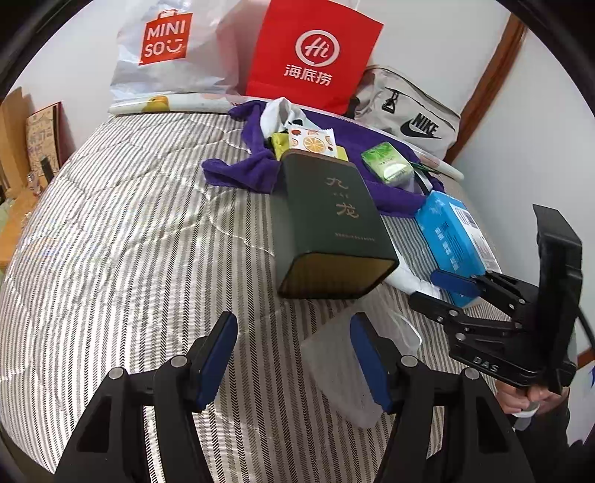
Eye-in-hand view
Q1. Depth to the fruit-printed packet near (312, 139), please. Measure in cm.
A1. Around 25.6 cm

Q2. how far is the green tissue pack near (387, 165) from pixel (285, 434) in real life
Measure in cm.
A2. Around 34.4 cm

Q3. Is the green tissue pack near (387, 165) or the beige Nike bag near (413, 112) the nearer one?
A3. The green tissue pack

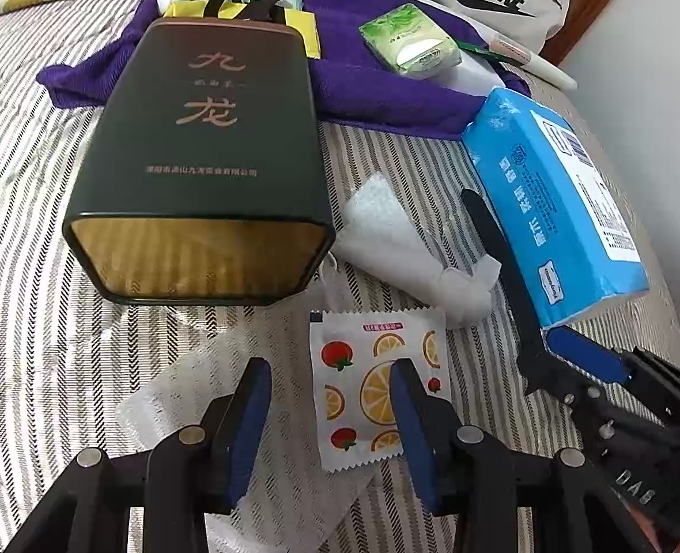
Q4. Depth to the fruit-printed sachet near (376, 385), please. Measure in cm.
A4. Around 13.5 cm

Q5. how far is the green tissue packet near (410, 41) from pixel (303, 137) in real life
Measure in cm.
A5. Around 19.0 cm

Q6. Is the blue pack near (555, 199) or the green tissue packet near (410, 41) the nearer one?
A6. The blue pack

